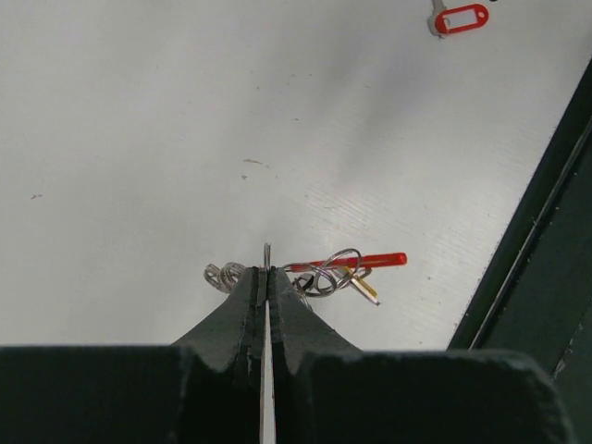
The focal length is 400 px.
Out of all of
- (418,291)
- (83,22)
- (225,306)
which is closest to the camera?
(225,306)

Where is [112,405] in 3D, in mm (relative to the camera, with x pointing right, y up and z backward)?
(-14, -14, -30)

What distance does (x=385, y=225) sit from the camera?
370mm

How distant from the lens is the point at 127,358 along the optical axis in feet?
0.106

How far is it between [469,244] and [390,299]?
0.280 ft

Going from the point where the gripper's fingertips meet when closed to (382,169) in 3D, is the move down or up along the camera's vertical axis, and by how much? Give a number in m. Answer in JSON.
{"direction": "up", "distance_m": 0.067}

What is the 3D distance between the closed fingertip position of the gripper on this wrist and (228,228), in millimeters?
232

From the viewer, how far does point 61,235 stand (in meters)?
0.378

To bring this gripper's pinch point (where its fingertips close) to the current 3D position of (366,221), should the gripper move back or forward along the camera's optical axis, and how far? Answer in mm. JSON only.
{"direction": "forward", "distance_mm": 222}

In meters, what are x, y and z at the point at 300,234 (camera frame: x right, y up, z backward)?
(0.003, -0.012, -0.372)

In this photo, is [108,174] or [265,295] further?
[108,174]

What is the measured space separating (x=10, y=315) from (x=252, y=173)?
27.7 cm

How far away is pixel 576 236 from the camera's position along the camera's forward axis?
1.204 ft

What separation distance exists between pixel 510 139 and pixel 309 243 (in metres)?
0.204

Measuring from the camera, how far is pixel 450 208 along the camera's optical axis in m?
0.370

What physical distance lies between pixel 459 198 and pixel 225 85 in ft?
0.791

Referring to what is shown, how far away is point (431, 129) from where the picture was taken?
1.227ft

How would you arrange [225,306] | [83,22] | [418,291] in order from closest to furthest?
[225,306] < [418,291] < [83,22]

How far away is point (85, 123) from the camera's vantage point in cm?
38.4

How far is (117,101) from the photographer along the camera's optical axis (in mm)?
384

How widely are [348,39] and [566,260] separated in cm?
28.1

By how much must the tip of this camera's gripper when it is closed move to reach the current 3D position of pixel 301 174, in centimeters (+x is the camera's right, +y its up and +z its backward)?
(1.5, 6.4, -22.6)

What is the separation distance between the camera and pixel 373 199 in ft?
1.220

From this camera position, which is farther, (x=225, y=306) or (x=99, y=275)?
(x=99, y=275)

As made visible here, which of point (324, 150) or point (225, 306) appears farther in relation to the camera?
point (324, 150)

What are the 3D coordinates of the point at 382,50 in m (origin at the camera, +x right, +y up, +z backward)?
(0.080, 0.160, -0.379)

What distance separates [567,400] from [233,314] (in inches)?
15.27
